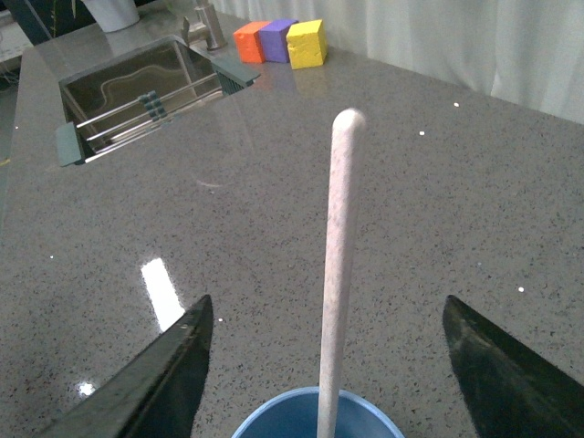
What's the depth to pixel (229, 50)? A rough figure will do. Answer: About 0.83 metres.
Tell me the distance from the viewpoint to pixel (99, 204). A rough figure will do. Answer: About 0.50 metres.
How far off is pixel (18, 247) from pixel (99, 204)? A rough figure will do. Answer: Roughly 0.11 metres.
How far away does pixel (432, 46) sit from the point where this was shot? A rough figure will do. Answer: Maybe 0.53 metres.
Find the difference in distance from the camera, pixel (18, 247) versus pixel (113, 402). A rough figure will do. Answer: It's 0.40 metres farther away.
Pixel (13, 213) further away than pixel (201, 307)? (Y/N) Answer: Y
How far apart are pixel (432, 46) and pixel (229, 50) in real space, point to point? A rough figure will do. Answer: About 0.48 metres apart.
